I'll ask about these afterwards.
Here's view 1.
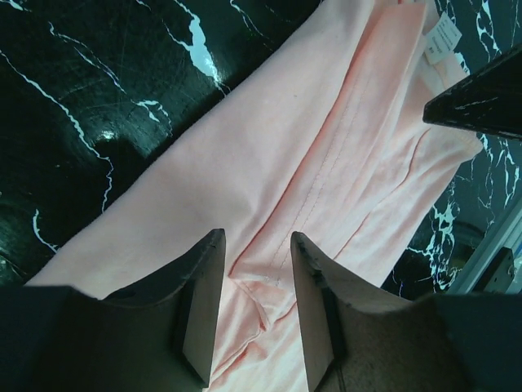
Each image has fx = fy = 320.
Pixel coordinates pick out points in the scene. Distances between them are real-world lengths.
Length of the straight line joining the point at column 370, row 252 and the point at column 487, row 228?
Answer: Approximately 23.7 centimeters.
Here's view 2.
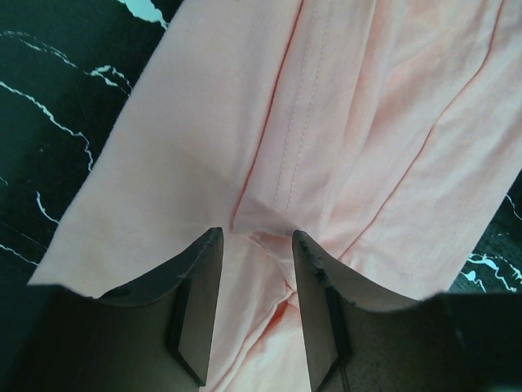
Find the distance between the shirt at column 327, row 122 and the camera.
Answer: Approximately 14.3 centimeters.
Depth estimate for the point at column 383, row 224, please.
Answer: Approximately 18.7 centimeters.
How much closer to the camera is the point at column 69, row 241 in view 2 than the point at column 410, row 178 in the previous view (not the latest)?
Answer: 10.1 centimeters.
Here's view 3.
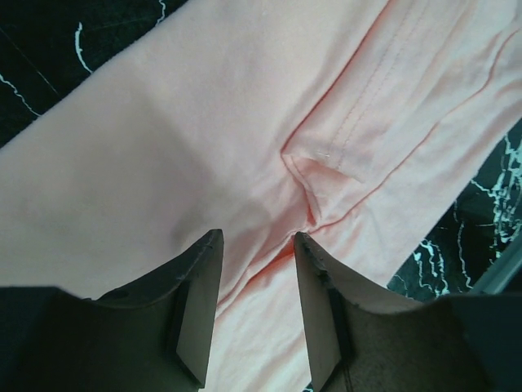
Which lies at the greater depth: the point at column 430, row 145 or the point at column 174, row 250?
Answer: The point at column 430, row 145.
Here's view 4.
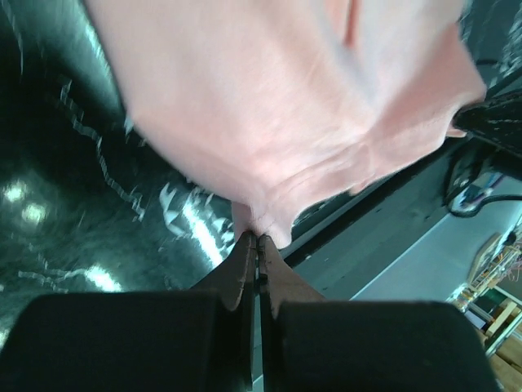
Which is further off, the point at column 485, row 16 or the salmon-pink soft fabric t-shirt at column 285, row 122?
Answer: The point at column 485, row 16.
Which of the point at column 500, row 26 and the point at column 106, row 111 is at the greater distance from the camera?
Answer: The point at column 500, row 26.
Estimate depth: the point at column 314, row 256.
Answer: Approximately 26.7 centimeters.
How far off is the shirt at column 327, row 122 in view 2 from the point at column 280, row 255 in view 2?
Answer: Approximately 6.8 centimeters.
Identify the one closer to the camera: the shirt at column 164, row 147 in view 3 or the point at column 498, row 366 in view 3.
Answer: The point at column 498, row 366 in view 3.
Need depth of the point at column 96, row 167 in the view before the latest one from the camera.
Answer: Approximately 12.7 centimeters.
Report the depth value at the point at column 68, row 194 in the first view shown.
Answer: Approximately 14.0 centimeters.
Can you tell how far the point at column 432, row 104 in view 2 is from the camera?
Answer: Approximately 17.3 centimeters.
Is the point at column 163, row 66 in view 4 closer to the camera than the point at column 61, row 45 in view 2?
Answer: Yes.
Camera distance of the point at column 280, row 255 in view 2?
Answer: Approximately 16.1 centimeters.
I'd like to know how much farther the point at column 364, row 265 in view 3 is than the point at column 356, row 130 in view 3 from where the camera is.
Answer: Approximately 6.4 centimeters.
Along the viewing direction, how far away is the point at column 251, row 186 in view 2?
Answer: Approximately 15.3 centimeters.
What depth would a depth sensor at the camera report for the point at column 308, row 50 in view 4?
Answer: Approximately 15.4 centimeters.
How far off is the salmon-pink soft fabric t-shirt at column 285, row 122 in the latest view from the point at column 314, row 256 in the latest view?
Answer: Approximately 13.6 centimeters.
